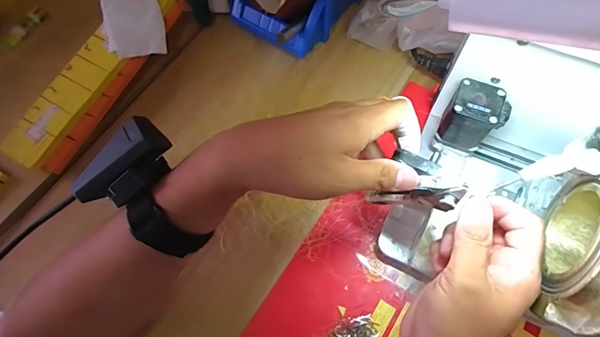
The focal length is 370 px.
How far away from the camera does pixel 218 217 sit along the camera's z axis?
280 mm

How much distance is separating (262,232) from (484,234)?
0.229 metres

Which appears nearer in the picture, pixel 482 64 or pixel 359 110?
pixel 359 110

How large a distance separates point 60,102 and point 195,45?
18.5 cm

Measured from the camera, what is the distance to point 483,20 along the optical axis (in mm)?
156

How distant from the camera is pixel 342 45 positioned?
19.73 inches

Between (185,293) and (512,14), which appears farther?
(185,293)

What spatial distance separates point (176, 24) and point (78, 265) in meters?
0.345

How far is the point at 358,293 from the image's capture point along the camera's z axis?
37.8cm

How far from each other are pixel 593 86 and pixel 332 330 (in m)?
0.317

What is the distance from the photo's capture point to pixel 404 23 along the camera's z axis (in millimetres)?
420

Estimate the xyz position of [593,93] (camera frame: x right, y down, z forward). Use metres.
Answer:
(0.248, -0.064, 0.310)

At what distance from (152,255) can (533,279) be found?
276mm

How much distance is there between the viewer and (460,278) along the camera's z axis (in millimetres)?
239

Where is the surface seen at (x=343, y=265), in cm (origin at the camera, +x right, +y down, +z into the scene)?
(4.6, 10.2, 39.0)

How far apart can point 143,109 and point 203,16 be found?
6.18 inches

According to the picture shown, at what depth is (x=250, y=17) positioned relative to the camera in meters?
0.484

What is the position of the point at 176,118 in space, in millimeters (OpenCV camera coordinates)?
(-161, -66, 485)

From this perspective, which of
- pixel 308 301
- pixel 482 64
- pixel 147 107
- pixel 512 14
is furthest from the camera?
pixel 147 107

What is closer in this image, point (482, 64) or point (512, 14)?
point (512, 14)

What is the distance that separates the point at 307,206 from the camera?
41.3 centimetres

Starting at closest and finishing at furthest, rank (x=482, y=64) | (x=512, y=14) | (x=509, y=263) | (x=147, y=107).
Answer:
(x=512, y=14), (x=509, y=263), (x=482, y=64), (x=147, y=107)

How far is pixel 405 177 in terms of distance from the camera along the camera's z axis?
0.271 metres
